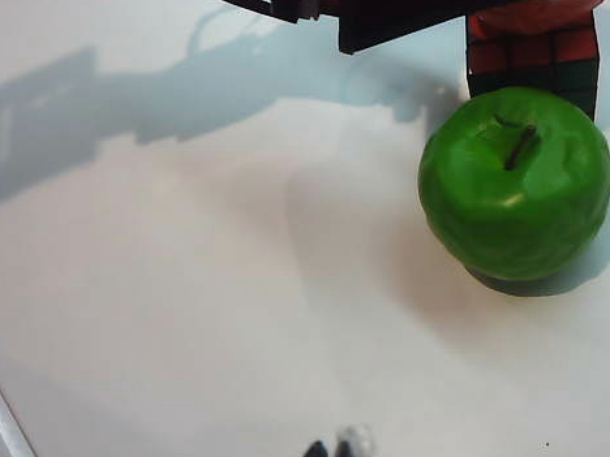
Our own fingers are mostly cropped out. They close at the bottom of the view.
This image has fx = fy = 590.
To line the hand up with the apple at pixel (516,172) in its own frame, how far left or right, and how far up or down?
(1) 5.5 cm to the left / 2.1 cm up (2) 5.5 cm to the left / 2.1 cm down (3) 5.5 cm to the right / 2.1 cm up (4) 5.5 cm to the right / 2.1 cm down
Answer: 4
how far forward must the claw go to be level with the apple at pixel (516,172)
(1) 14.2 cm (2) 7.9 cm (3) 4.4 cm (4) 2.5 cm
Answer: 1
